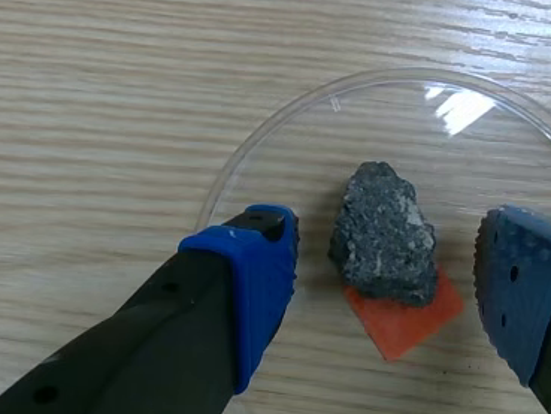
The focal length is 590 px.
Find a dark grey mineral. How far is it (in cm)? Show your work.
Pixel: (381, 242)
Edges: (376, 298), (400, 178)
Apparent size = sqrt((400 - 376)^2 + (298 - 178)^2) = 122 px
True size: about 2.4 cm
Depth = focal length * true size / apparent size = 590 * 2.4 / 122 = 11.6 cm
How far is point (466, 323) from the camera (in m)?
0.133
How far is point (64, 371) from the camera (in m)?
0.076
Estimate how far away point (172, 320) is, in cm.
9.0
